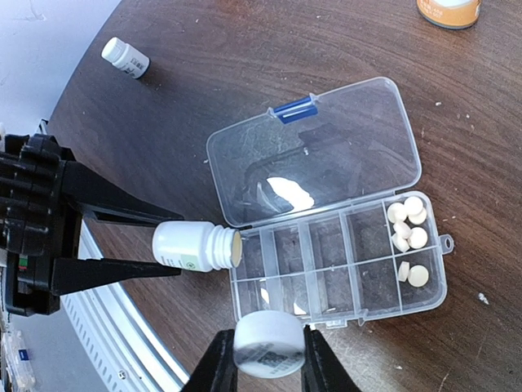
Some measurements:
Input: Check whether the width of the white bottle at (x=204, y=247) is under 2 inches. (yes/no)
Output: Yes.
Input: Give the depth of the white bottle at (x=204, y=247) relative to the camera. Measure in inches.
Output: About 5.6 inches.
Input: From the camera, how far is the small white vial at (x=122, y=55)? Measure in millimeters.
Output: About 272 millimeters.
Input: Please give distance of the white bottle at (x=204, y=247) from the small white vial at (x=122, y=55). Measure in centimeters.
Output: About 27.0 centimeters.
